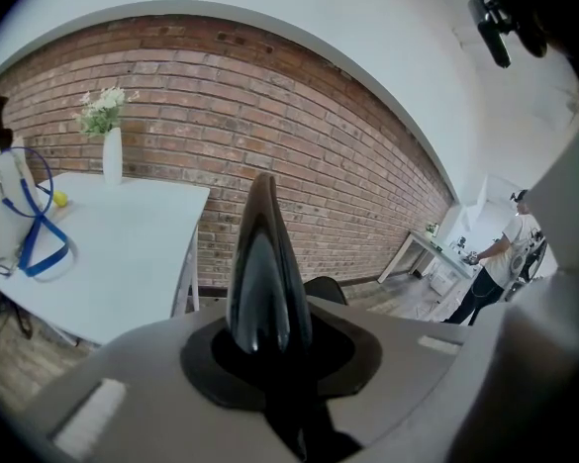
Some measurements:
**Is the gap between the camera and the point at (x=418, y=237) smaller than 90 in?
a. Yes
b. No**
a

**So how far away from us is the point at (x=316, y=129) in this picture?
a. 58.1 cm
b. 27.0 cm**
a

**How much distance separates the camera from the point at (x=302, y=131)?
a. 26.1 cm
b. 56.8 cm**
b

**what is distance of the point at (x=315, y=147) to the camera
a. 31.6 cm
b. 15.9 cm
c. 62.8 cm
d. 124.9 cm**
c

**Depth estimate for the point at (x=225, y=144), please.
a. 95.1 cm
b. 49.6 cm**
b

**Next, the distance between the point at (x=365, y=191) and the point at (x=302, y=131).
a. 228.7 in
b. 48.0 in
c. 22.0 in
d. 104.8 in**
c

